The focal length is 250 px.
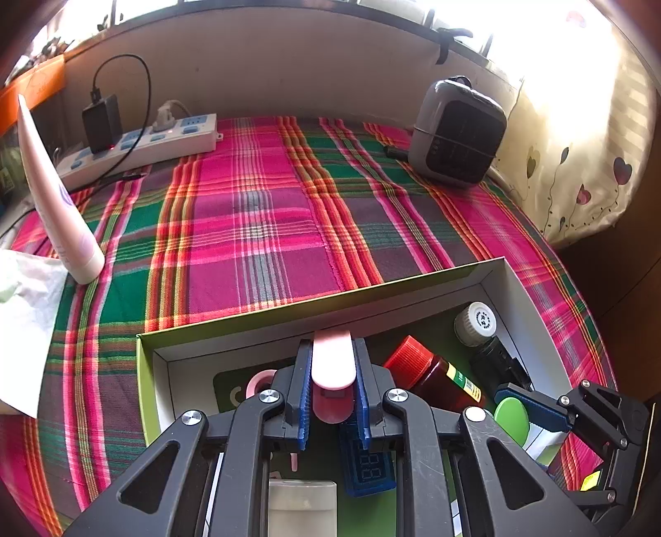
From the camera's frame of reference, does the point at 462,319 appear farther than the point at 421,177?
No

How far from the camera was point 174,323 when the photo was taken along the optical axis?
0.127 meters

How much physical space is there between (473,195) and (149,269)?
0.376 meters

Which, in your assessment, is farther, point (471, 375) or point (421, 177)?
point (421, 177)

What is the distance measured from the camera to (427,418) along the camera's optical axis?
0.213 feet

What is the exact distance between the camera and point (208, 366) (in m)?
0.118

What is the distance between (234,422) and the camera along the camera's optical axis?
0.064 m

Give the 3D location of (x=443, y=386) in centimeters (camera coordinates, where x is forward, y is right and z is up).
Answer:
(10.5, 5.5, -5.0)

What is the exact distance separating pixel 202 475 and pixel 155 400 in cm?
5.2

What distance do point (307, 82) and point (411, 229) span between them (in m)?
0.316

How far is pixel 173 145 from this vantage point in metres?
0.213

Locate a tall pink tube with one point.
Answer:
[54, 194]

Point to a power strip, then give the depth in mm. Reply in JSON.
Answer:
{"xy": [140, 150], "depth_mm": 196}

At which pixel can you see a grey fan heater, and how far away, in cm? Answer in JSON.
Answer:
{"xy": [457, 132], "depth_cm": 23.0}

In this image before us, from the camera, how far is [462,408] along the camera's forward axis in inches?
4.02

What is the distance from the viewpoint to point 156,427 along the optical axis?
0.246 feet

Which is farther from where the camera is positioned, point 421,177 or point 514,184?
point 514,184

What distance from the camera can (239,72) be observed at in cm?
28.2

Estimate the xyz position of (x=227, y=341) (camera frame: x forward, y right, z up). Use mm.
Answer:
(115, -50, -30)

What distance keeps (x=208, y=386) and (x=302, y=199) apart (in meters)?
0.163
